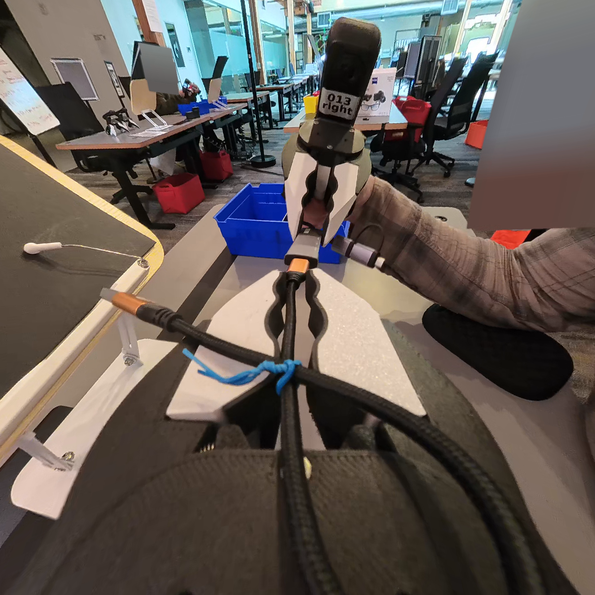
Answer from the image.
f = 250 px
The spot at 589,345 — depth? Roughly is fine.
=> ~112 centimetres.
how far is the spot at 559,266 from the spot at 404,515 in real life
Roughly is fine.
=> ~39 centimetres.
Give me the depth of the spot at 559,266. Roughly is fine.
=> ~30 centimetres.
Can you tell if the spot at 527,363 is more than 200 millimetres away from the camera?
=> Yes.
